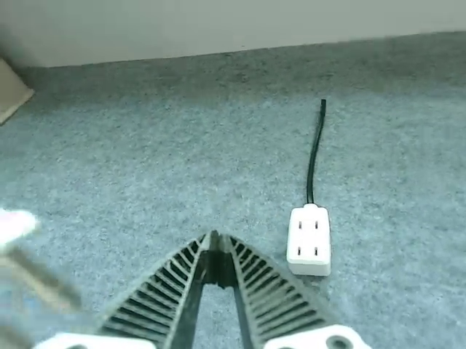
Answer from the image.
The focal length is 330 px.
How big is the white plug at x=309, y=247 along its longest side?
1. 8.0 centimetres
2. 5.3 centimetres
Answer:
2.
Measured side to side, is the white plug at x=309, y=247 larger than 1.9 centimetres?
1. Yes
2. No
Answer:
1.
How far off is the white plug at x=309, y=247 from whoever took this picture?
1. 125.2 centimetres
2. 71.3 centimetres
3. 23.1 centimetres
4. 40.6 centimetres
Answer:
3.
